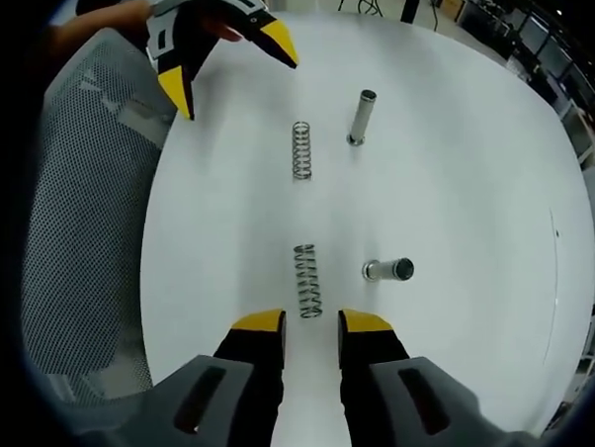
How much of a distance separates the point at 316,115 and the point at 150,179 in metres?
0.205

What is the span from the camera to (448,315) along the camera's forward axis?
13.0 cm

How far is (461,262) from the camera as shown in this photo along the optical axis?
14.1cm

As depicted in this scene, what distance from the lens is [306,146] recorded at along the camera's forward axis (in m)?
0.174

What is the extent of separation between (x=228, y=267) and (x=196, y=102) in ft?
0.659

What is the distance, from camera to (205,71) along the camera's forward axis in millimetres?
221

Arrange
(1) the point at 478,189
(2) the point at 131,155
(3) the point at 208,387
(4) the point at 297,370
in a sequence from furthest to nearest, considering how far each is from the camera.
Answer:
1. (2) the point at 131,155
2. (1) the point at 478,189
3. (4) the point at 297,370
4. (3) the point at 208,387

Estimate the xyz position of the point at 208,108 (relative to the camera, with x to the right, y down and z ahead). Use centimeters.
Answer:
(-10.3, -13.1, 19.7)

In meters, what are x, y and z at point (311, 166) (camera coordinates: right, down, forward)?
(0.012, -0.047, 0.169)

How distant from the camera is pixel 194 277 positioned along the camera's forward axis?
0.153 m

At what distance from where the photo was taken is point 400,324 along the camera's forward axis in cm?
13.3

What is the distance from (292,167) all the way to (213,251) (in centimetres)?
9.4

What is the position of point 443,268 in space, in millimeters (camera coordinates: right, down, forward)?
(121, 38, 141)

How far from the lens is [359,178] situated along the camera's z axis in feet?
0.540

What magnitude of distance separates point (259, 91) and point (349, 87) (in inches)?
3.96

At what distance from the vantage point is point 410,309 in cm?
13.6

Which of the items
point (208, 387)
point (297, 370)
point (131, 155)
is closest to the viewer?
point (208, 387)

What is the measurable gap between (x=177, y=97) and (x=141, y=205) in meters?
0.142

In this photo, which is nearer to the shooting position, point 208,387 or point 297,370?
point 208,387

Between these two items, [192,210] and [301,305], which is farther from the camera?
[192,210]

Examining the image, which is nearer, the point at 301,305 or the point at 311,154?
the point at 301,305

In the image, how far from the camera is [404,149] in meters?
0.170

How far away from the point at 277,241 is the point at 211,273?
2.34 inches
